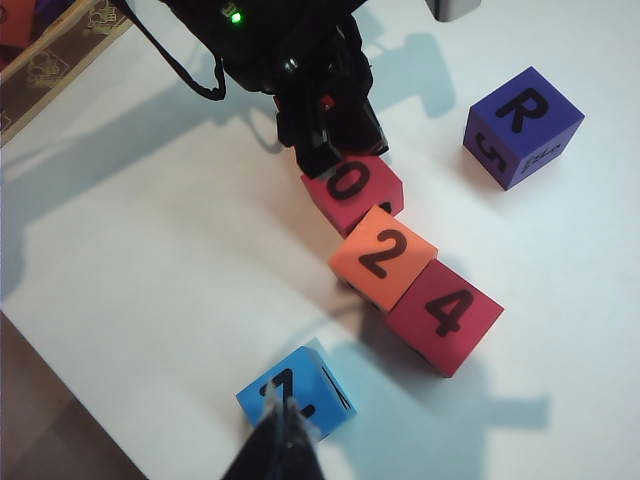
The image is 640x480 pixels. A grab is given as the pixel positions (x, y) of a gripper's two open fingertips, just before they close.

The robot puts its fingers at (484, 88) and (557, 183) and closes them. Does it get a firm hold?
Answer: Yes

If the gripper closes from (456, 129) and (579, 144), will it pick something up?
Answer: Yes

